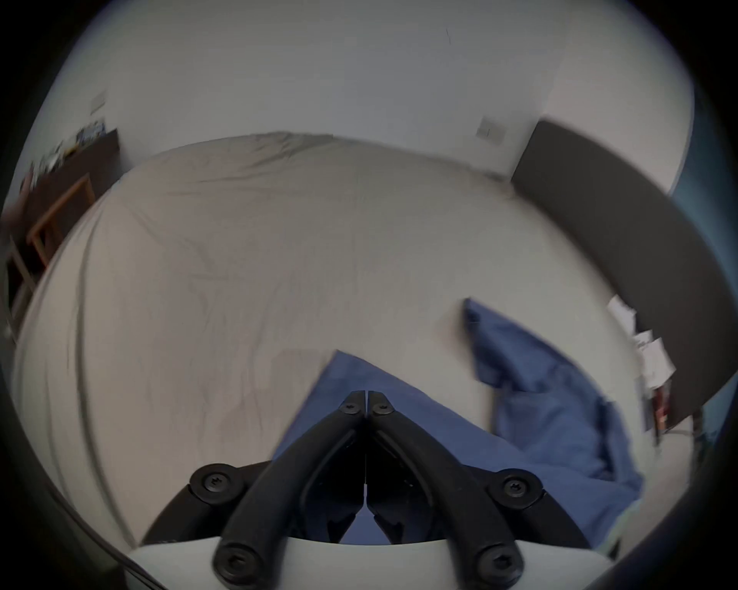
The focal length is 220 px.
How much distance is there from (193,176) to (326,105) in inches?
25.14

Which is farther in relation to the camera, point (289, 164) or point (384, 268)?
point (289, 164)

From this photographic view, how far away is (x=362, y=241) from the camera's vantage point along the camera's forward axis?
1.045 ft

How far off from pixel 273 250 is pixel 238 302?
9.2 cm

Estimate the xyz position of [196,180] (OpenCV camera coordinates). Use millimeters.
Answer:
(-417, -280, 369)

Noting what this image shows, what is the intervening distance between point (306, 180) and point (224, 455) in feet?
1.60

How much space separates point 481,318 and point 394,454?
0.754 ft

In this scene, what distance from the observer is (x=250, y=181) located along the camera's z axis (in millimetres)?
385

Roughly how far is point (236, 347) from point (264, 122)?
3.279ft

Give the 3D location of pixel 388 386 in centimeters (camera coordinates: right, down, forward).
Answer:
(1.7, 8.3, 18.9)

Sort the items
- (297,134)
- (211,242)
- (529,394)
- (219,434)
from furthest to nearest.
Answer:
1. (297,134)
2. (211,242)
3. (529,394)
4. (219,434)

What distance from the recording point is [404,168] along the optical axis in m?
0.60

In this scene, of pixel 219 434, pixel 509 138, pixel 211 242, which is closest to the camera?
pixel 219 434

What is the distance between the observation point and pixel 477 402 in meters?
0.19

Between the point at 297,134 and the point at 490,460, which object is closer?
the point at 490,460

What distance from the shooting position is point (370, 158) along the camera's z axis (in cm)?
61.2

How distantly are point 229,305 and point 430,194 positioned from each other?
1.631ft

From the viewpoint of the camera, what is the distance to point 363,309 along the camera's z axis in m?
0.24

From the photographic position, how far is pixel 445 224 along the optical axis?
41.3 centimetres

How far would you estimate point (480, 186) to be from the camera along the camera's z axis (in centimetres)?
70.0

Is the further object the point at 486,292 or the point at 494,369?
the point at 486,292

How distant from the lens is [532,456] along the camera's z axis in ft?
0.49

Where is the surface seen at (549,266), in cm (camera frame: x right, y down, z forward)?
(45.5, -7.6, 42.8)
